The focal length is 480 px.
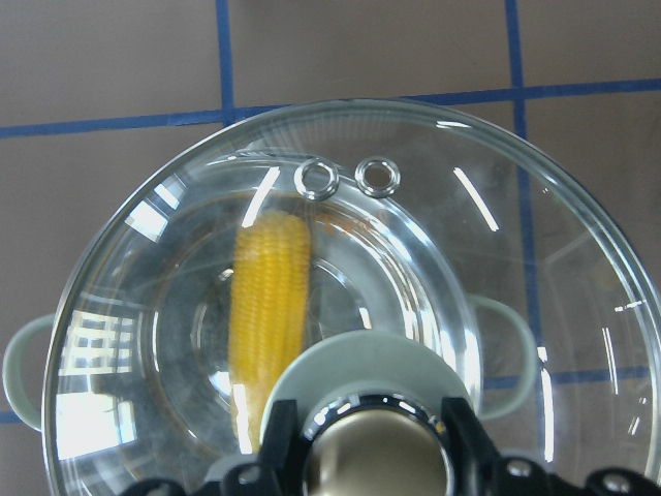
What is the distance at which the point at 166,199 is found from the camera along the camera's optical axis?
0.684 feet

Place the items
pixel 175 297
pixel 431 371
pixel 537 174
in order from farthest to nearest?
pixel 175 297 > pixel 537 174 > pixel 431 371

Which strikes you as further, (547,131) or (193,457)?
(547,131)

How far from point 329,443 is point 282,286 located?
0.11 meters

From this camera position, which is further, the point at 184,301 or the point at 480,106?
the point at 480,106

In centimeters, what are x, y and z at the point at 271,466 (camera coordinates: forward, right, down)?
(11.6, -1.6, 5.4)

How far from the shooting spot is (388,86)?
400 millimetres

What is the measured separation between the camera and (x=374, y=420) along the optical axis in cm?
13.2

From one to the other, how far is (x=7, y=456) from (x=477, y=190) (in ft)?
1.44

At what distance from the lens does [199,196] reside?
0.21 metres

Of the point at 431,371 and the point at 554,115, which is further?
the point at 554,115

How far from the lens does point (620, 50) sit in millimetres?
399

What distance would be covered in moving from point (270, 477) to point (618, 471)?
0.08m

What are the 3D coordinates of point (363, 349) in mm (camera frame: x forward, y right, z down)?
(158, 9, 35)

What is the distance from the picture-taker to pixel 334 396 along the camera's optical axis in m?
0.14

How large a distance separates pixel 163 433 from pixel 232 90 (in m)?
0.28

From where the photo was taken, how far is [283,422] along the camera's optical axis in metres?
0.14

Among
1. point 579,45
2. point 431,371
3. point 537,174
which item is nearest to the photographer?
point 431,371

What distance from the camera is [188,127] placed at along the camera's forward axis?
400 millimetres

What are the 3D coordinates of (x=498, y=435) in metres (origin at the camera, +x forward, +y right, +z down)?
(0.403, 0.137, 0.161)

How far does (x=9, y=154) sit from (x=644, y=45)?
0.54 m

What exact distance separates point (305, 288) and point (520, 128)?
264 millimetres

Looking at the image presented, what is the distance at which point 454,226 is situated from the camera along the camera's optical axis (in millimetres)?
232
